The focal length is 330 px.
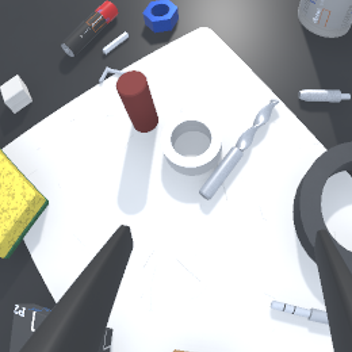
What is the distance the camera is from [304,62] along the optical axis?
0.29 m

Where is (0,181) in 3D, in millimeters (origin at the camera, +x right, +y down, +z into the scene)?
(-148, 9, 254)

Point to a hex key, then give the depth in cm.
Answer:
(110, 71), 30.7 cm

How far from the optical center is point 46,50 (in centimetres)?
33.5

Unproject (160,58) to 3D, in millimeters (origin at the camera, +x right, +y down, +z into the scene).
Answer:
(-18, -112, 309)

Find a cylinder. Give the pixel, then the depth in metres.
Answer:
(137, 100), 0.236 metres

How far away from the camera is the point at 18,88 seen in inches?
11.51

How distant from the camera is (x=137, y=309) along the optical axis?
0.778ft

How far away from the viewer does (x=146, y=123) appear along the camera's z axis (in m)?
0.27

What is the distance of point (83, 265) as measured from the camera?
0.25 meters

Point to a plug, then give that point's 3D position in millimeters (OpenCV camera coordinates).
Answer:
(302, 311), at (85, 101, 213)

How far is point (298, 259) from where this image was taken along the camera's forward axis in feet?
0.77

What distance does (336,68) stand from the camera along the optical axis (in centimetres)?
28.7
